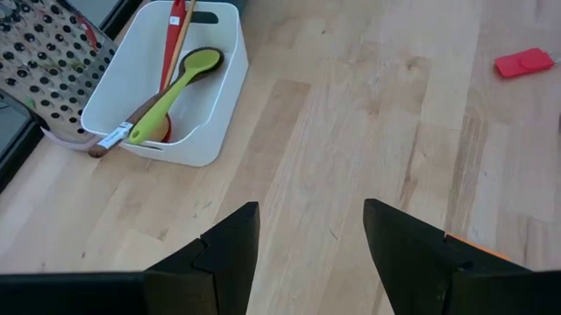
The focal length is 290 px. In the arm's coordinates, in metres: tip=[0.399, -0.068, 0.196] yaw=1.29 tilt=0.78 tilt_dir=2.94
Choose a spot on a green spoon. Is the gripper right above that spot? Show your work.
Green spoon: pixel (203, 60)
Going straight down, the gripper lands at: (309, 260)
Gap right in the image ≈ -0.131 m
Gap up in the image ≈ 0.254 m
Image right, in the arm's axes = (cos(yaw), sin(yaw)) = (cos(1.29), sin(1.29)) = (0.277, 0.961)
Image up, in the arm's axes = (-sin(yaw), cos(yaw)) = (-0.961, 0.277)
Move = gap right × image right + gap up × image up = -0.131 × (0.277, 0.961) + 0.254 × (-0.961, 0.277) = (-0.280, -0.056) m
Target = tip + move = (0.399, -0.068) + (-0.280, -0.056) = (0.119, -0.124) m
Length of the move = √((-0.280)² + (-0.056)²) = 0.286 m
Lined up (within 0.02 m)? 0.286 ≥ 0.02, so no
